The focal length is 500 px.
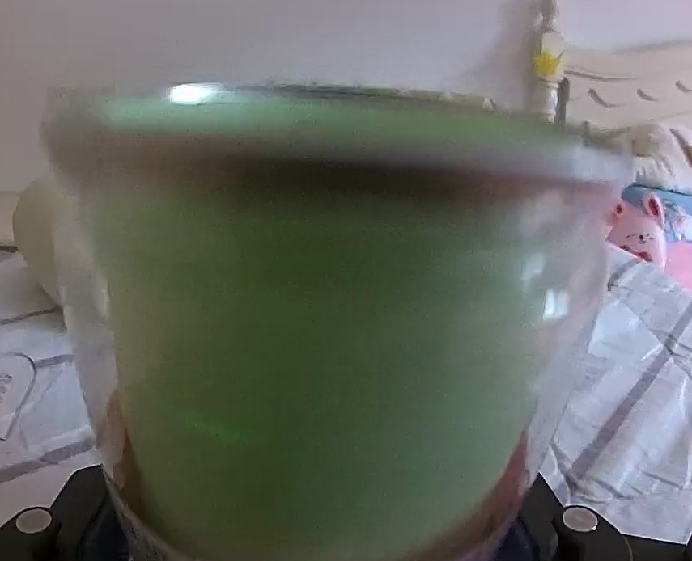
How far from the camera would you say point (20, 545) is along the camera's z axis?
0.191 ft

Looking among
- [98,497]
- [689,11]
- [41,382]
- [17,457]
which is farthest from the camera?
[689,11]

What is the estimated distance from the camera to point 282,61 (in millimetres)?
1219

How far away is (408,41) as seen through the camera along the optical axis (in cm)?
118.2

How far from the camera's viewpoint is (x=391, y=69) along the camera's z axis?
3.992 feet

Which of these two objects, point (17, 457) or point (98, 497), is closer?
point (98, 497)

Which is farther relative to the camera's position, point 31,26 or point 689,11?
point 31,26

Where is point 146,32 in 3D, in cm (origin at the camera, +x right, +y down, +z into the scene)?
(-54.3, -69.9, 119.0)

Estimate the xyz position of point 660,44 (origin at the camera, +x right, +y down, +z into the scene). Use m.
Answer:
(0.924, -0.678, 1.118)

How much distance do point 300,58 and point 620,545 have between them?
4.316 ft

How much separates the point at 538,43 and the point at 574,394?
1.201m

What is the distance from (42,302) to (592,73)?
133.9 cm

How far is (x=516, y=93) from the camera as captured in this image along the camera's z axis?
1.222 meters

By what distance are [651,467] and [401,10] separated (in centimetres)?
124.8

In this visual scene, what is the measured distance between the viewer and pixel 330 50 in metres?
1.201

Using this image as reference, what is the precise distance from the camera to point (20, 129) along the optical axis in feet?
4.302

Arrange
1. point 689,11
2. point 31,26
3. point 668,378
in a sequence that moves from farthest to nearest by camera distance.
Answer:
point 31,26
point 689,11
point 668,378

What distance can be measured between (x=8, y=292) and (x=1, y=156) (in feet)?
4.889

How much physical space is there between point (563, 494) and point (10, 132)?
5.713ft

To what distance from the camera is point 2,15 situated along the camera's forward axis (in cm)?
114.7

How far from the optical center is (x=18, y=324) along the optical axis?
0.236m

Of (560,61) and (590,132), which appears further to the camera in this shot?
(590,132)

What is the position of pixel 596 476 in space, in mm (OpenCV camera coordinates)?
(97, 73, 163)
